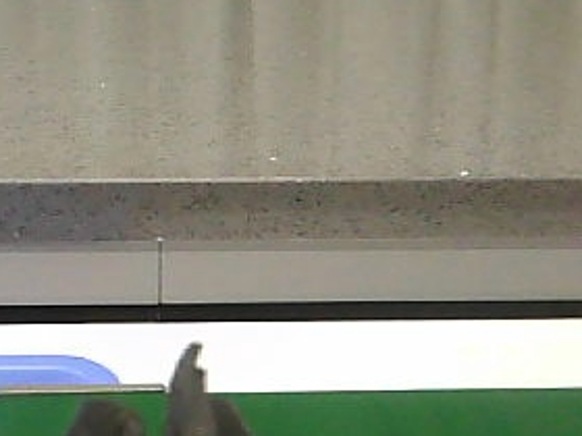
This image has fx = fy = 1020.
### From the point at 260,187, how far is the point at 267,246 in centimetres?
About 3.9 cm, straight-line.

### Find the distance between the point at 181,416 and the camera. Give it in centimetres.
The point at 181,416 sits about 11.0 cm away.

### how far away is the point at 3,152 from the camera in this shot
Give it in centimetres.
Estimated at 61.3 cm.

